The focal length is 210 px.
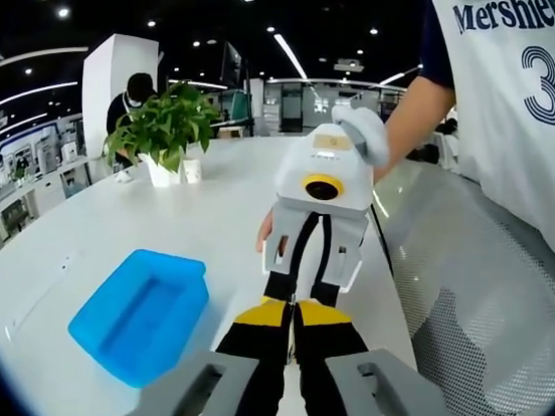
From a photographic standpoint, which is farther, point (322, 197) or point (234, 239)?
point (234, 239)

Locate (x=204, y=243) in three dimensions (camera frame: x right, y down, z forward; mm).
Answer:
(-129, 63, 359)

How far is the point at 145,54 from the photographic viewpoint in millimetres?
2218

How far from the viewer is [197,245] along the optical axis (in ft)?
1.157

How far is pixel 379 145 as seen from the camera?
0.134m

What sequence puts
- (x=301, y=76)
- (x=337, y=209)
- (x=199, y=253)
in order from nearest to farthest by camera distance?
(x=337, y=209)
(x=199, y=253)
(x=301, y=76)

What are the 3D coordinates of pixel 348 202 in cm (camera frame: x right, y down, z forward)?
(5.2, -0.4, 15.0)

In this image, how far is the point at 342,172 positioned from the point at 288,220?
0.071 meters

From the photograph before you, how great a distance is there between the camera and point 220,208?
0.485 meters

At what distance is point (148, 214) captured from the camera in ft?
1.518

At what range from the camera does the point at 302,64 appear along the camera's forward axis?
14.747 ft

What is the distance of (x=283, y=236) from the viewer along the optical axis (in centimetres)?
18.0

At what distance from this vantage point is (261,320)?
0.293 feet

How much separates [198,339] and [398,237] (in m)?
0.328

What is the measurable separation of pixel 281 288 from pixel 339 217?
0.077m

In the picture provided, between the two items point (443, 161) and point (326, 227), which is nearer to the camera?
point (326, 227)

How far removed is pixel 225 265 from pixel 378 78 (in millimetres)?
6060

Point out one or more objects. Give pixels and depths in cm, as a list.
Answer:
- potted plant (161, 130): 52.0 cm
- container (144, 314): 20.7 cm
